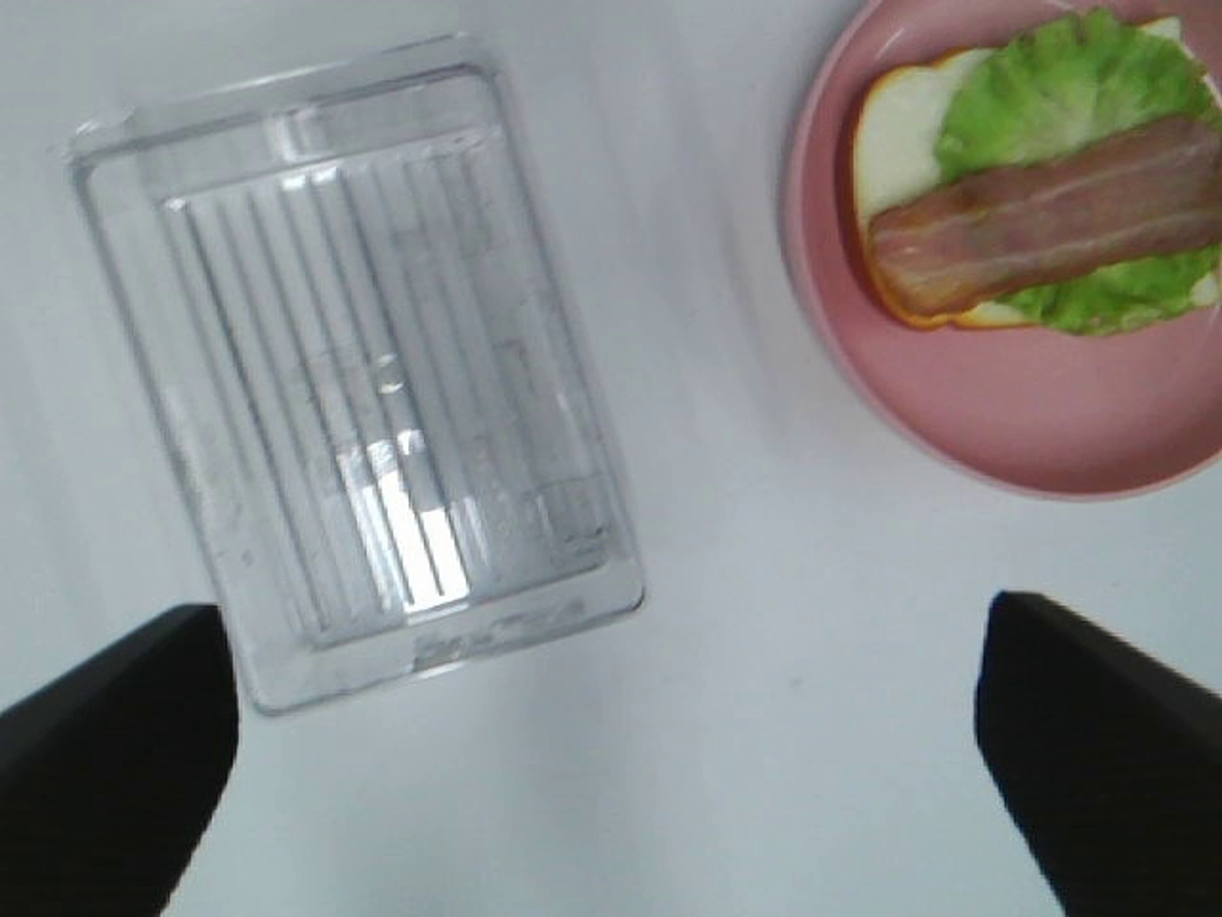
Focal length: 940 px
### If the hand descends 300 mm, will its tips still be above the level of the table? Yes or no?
no

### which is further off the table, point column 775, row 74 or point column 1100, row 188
It's point column 1100, row 188.

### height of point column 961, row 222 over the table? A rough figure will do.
It's 36 mm up.

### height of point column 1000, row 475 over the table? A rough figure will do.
It's 20 mm up.

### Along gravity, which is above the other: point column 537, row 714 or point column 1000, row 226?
Point column 1000, row 226 is higher.

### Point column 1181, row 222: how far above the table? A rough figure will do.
Its height is 36 mm.

